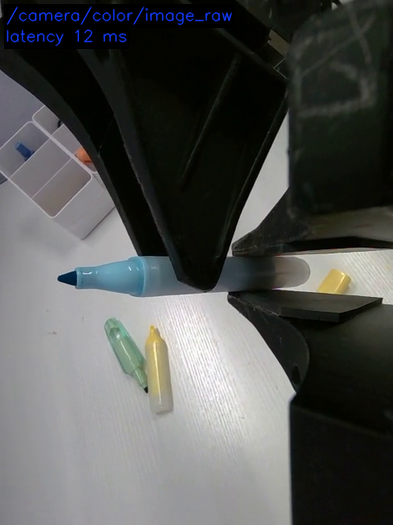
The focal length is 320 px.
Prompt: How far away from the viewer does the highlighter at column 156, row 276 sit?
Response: About 0.11 m.

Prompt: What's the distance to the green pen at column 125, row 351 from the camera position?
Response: About 0.41 m.

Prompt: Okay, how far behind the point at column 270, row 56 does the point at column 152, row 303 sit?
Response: About 0.32 m.

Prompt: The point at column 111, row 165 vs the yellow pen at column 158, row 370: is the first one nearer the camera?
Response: Yes.

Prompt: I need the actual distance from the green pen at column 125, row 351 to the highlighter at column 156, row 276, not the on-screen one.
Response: About 0.33 m.

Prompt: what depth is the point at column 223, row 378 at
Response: About 0.35 m.

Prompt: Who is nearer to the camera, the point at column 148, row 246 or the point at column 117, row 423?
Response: The point at column 148, row 246.

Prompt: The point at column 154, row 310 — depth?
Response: About 0.43 m.

